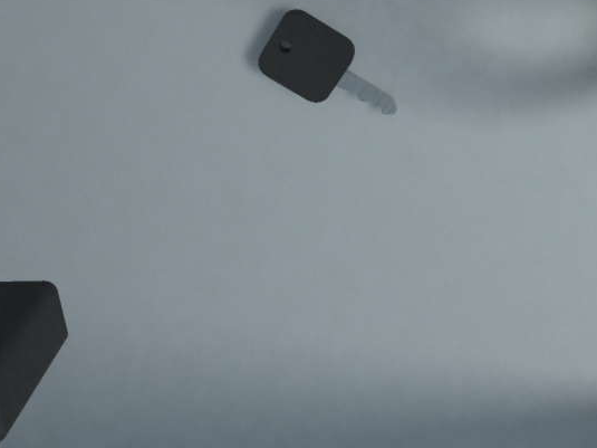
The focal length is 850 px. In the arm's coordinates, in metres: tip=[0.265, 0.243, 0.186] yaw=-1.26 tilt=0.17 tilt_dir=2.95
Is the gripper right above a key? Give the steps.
Key: at (316, 62)
Going straight down, the gripper lands: above the picture
Error right in the picture ≈ -0.045 m
Error up in the picture ≈ -0.045 m
Picture right, in the arm's axes = (cos(yaw), sin(yaw)) = (cos(-1.26), sin(-1.26)) = (0.306, -0.952)
Picture up, in the arm's axes = (-sin(yaw), cos(yaw)) = (0.952, 0.306)
Move = error right × picture right + error up × picture up = -0.045 × (0.306, -0.952) + (-0.045) × (0.952, 0.306) = (-0.057, 0.029) m
New position = tip + move = (0.265, 0.243) + (-0.057, 0.029) = (0.208, 0.272) m
Length of the move = √((-0.057)² + 0.029²) = 0.064 m
Lined up (within 0.02 m)? 0.064 ≥ 0.02, so no
